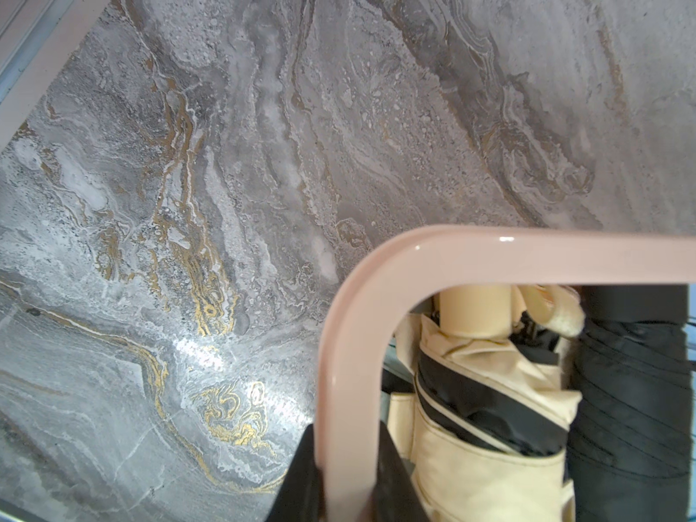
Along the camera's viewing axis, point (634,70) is 23.3 centimeters out.
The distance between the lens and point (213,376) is 19.7 centimeters.
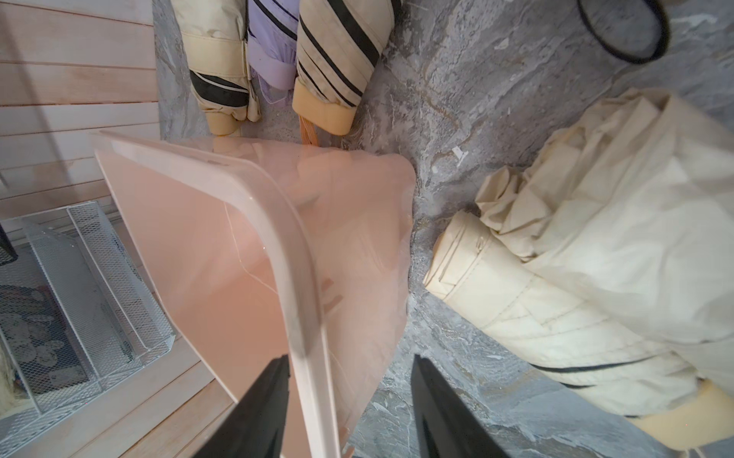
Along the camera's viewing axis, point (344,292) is 12.5 centimeters out.
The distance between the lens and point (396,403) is 33.3 centimeters.
